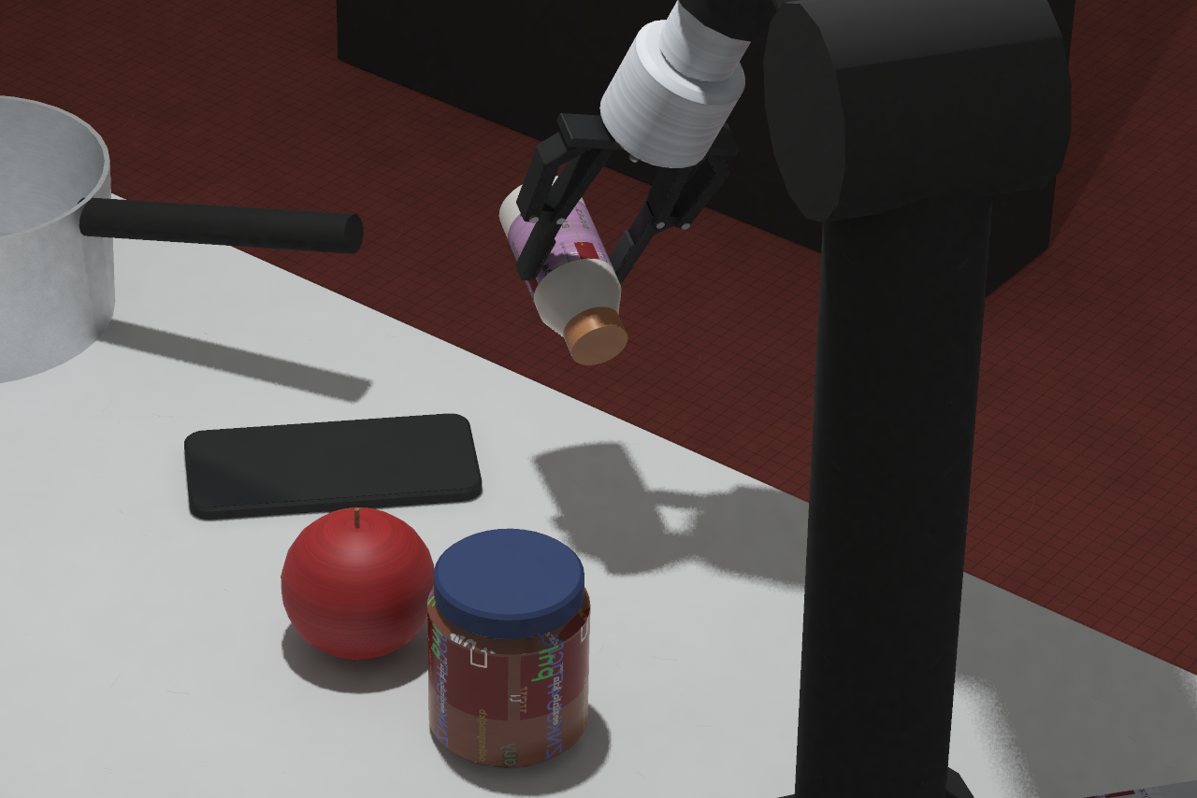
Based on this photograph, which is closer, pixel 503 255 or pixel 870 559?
pixel 870 559

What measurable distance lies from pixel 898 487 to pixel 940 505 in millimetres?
21

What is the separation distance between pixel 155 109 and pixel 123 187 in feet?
0.53

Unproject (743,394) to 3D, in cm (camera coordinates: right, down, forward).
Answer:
(13.5, -0.4, 318.3)

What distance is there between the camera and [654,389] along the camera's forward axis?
125.49 inches

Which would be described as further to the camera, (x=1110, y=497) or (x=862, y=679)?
(x=1110, y=497)

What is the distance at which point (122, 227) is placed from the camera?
1903mm

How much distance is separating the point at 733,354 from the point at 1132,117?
64.3 centimetres

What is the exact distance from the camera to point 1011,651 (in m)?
1.75

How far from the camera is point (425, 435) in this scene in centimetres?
188.4

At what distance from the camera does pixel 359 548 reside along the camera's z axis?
5.557 feet

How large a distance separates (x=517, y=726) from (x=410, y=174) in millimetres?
1907

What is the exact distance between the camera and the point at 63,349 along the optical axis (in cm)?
194.6

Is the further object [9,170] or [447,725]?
[9,170]

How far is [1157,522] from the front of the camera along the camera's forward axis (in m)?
3.03

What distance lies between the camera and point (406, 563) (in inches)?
66.91

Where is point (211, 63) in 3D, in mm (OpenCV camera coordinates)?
(-416, -362, 3692)
